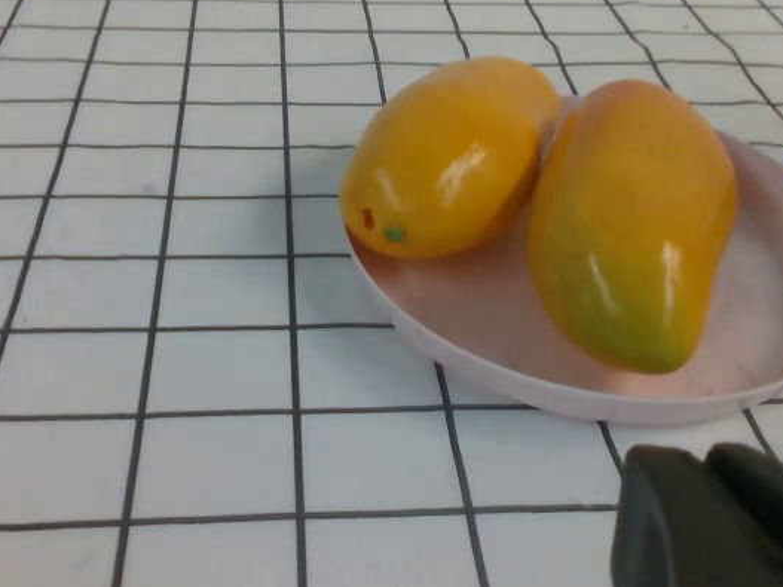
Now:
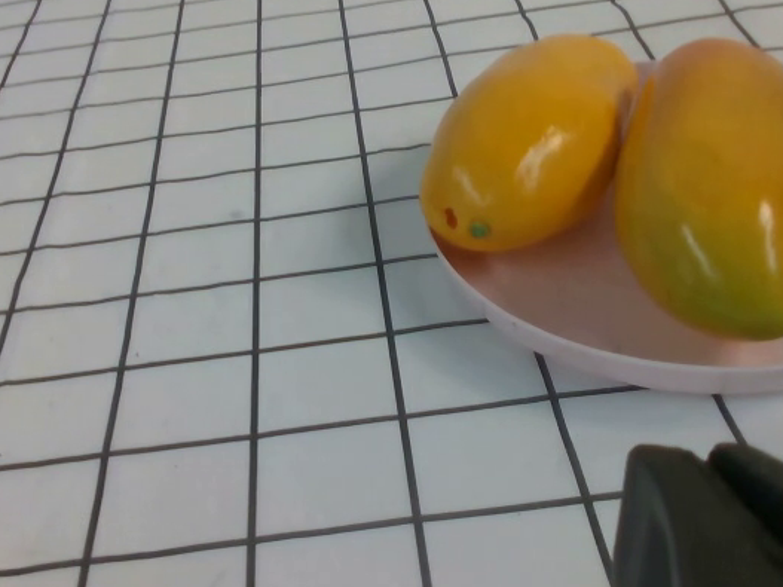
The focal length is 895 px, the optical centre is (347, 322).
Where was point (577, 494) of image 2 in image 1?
[460, 505]
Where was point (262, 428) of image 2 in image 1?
[150, 409]
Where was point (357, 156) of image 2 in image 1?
[280, 148]
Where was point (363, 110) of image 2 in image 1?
[291, 104]
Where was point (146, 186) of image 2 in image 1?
[56, 148]
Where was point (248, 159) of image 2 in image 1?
[168, 136]
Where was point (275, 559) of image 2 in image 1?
[148, 543]
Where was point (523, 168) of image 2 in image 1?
[445, 179]
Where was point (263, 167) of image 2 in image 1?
[183, 145]
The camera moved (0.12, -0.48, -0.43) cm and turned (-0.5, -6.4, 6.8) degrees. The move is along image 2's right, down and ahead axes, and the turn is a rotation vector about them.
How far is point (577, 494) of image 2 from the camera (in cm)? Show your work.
In image 1: (460, 505)
Lens distortion: small
Corrected for the turn = (460, 505) rotated by (0.5, 6.4, -6.8) degrees = (584, 480)
Disparity in y = 480 - 494 = -14 px
Pixels from centre = 480 - 322 = 158 px
Depth = (focal length * move down - pixels from centre * move ahead) / disparity = (895 * (-0.48) - 158 * (-0.43)) / (-14) = (-429.6 - (-67.94)) / (-14) = -361.66 / (-14) = 25.8 cm
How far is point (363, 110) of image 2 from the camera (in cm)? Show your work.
In image 1: (291, 104)
Lens distortion: small
Corrected for the turn = (291, 104) rotated by (0.5, 6.4, -6.8) degrees = (365, 98)
Disparity in y = 98 - 110 = -12 px
Pixels from centre = 98 - 322 = -224 px
Depth = (focal length * move down - pixels from centre * move ahead) / disparity = (895 * (-0.48) - (-224) * (-0.43)) / (-12) = (-429.6 - 96.32) / (-12) = -525.92 / (-12) = 43.8 cm
